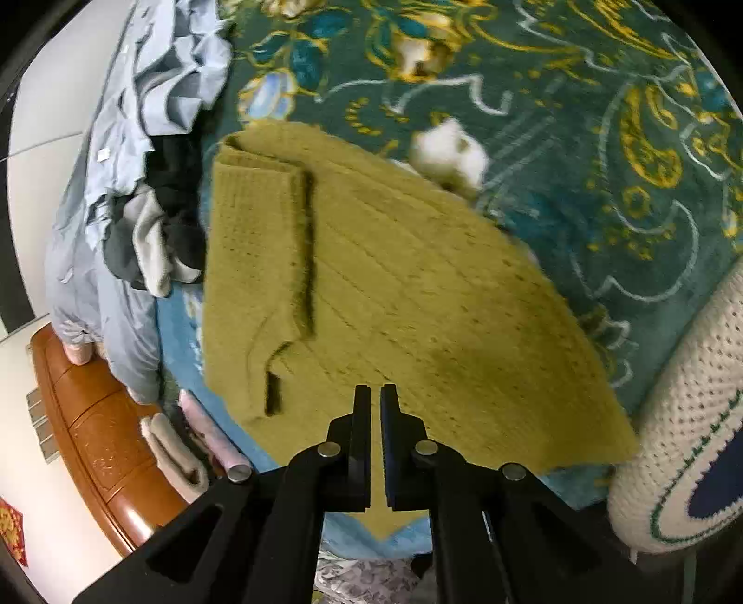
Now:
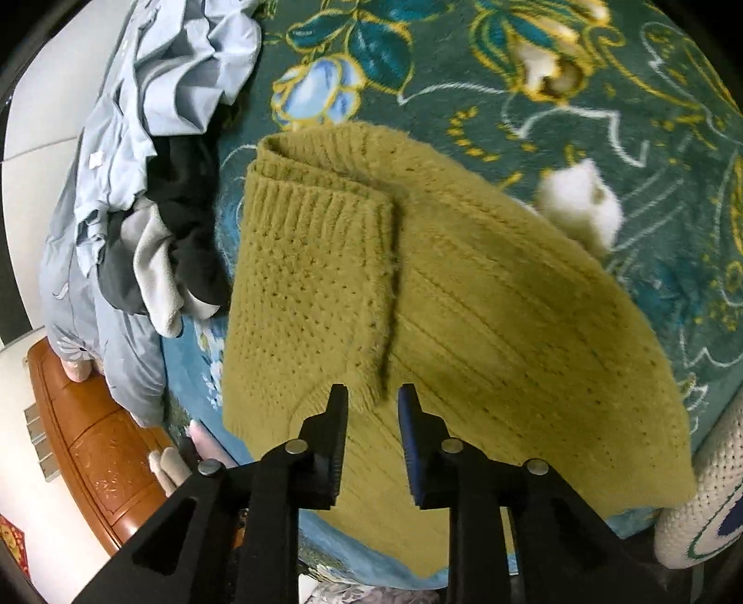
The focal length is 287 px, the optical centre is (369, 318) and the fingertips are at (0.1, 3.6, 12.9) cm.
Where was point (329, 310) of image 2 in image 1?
[268, 257]
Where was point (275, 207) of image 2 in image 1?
[230, 184]
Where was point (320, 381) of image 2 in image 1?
[265, 319]
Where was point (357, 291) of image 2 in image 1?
[282, 239]
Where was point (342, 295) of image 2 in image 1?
[274, 244]
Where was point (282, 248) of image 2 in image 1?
[236, 213]
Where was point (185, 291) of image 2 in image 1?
[174, 259]
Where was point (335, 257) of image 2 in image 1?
[268, 216]
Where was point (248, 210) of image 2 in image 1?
[213, 191]
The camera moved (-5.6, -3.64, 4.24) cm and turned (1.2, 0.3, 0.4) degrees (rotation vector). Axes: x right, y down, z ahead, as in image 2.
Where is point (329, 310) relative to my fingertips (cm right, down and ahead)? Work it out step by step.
In image 1: (268, 257)
Lens distortion: too large to triangulate
Estimated depth ≈ 16.5 cm
Right of the camera = (x - centre x) · depth / focal length = (329 - 369) · 16.5 / 287 = -2.3 cm
Down from the camera = (y - centre y) · depth / focal length = (310 - 318) · 16.5 / 287 = -0.5 cm
Offset = (right, down, depth) - fingertips = (-2.3, -0.5, 16.5) - (0.1, 3.6, 12.9) = (-2.4, -4.1, 3.6) cm
If I closed now, would that point be between the fingertips? no
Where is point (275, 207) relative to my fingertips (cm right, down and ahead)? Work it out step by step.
In image 1: (230, 184)
Lens distortion: too large to triangulate
Estimated depth ≈ 14.5 cm
Right of the camera ≈ -5.2 cm
Down from the camera ≈ -6.2 cm
Offset = (right, down, depth) - fingertips = (-5.2, -6.2, 14.5) - (0.1, 3.6, 12.9) = (-5.3, -9.8, 1.6) cm
If I closed now, would that point be between the fingertips? no
